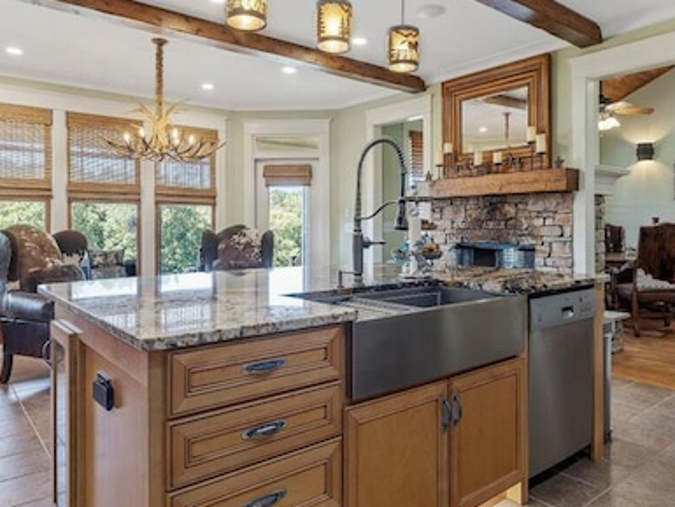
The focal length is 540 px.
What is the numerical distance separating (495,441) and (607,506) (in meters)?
0.62

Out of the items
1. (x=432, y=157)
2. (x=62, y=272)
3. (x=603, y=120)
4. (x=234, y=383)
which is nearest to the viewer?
(x=234, y=383)

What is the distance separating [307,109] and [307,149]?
531 millimetres

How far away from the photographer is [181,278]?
8.40 ft

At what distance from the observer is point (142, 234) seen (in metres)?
6.23

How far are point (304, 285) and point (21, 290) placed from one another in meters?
2.75

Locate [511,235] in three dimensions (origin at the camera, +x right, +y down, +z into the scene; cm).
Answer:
(161, -17, 494)

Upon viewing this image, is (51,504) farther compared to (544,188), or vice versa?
(544,188)

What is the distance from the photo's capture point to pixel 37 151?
552cm

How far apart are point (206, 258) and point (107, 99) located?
2.15 m

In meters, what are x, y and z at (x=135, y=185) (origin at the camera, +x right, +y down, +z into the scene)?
(-2.30, -0.79, 6.15)

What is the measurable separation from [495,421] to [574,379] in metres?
0.65

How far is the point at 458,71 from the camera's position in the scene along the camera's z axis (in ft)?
17.1

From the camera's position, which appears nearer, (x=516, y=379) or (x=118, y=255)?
(x=516, y=379)

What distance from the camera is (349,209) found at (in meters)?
6.79

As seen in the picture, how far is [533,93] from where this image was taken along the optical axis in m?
4.58

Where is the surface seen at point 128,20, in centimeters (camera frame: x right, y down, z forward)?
(-142, -160, 363)

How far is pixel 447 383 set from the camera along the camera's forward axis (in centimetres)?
187

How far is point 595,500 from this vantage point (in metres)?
2.27

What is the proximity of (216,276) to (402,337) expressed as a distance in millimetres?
1242

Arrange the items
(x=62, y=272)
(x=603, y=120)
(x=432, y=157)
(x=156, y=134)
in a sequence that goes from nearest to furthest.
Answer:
(x=62, y=272) → (x=156, y=134) → (x=432, y=157) → (x=603, y=120)

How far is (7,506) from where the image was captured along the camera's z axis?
232 cm

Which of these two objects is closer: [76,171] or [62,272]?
[62,272]
